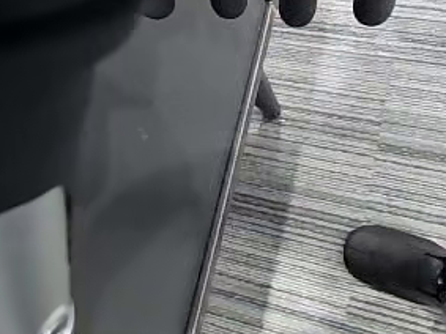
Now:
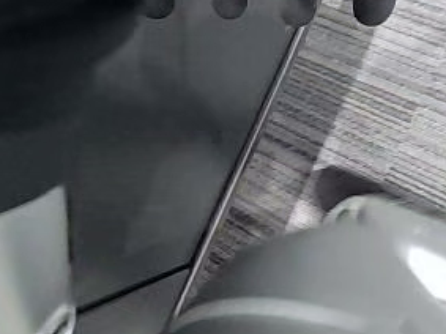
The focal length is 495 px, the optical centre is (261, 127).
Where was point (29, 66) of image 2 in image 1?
on the gripper
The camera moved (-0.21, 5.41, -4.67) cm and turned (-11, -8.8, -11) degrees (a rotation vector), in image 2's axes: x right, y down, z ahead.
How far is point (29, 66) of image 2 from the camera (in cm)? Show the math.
In image 1: it moves with the camera, so can't triangulate
Estimated depth: about 5.5 cm
